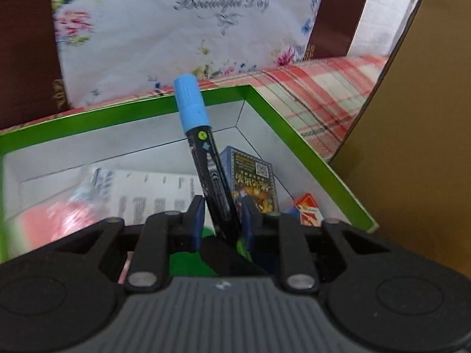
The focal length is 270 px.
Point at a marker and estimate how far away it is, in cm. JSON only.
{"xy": [210, 167], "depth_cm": 13.6}
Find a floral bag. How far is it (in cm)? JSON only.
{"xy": [192, 15], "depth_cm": 33.9}
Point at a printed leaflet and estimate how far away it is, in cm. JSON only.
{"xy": [149, 191], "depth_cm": 21.1}
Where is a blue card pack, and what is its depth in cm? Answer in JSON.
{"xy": [253, 180], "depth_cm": 25.4}
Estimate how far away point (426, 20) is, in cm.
14.3
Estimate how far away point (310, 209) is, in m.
0.238
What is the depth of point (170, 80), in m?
0.394
